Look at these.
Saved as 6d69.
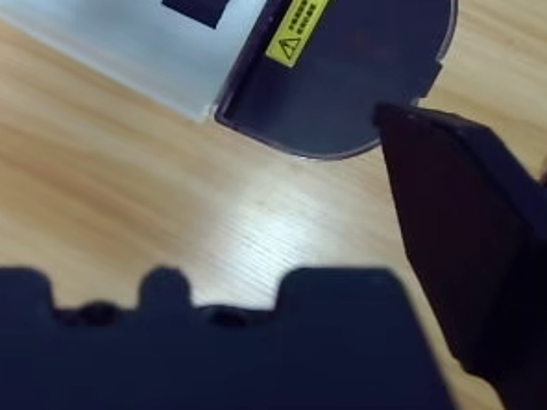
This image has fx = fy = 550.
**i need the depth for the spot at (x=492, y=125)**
41.1 cm.

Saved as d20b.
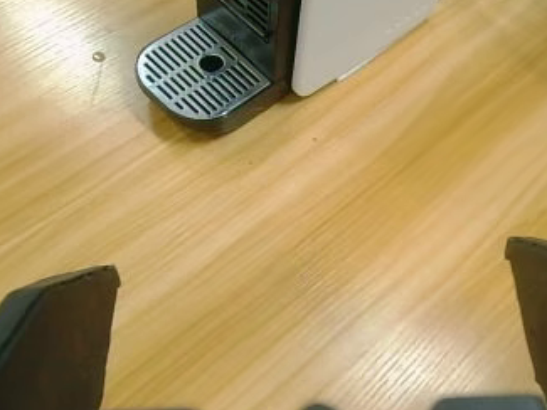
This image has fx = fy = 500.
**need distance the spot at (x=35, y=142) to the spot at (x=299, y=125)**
19.2 cm.

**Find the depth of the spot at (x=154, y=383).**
29.7 cm.

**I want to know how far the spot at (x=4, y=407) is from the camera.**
7.5 cm.

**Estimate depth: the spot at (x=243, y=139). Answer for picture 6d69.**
39.2 cm.

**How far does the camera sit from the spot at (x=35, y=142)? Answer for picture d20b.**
38.4 cm.

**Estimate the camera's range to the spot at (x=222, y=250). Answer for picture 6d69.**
40.4 cm.

